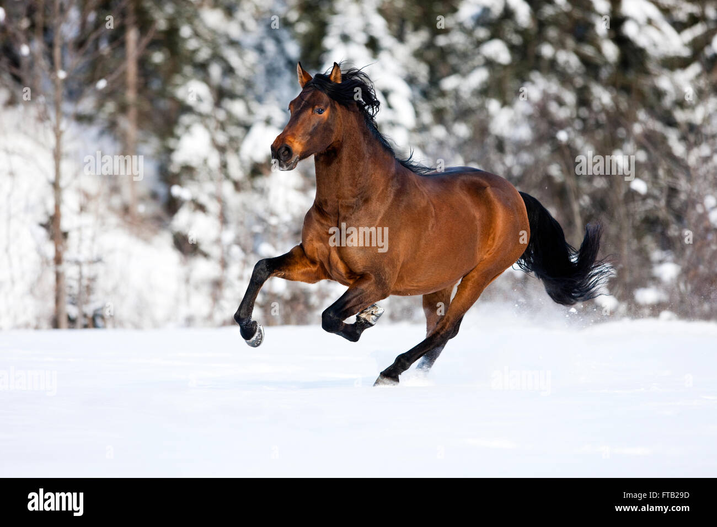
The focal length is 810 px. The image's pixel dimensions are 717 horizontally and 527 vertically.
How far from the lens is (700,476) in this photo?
2990 millimetres

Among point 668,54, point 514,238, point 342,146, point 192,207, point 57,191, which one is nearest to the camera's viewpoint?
point 342,146

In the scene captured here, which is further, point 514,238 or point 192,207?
point 192,207

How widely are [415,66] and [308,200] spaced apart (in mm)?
5365

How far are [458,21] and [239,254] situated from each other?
32.6 feet

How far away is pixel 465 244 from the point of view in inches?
228

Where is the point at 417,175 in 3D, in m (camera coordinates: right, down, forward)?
(0.42, -0.62, 5.70)

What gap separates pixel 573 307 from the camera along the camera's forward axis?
35.9 ft

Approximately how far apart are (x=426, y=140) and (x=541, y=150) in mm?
2616

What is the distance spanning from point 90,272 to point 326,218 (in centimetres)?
781

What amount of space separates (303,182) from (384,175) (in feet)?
35.8

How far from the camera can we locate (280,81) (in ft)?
67.8

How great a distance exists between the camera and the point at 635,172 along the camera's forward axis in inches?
680

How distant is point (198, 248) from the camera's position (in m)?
17.8

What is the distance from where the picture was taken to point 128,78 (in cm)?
1892

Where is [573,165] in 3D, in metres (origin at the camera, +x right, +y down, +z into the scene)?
(4.91, -2.23, 18.36)

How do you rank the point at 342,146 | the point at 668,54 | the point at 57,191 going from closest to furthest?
the point at 342,146 → the point at 57,191 → the point at 668,54

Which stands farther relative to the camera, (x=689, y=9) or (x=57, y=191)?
(x=689, y=9)

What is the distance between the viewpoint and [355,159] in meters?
5.15

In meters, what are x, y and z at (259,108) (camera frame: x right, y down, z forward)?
(-2.39, -3.75, 19.44)

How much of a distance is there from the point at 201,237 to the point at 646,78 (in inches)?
451

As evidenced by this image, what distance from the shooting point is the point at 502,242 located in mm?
6230
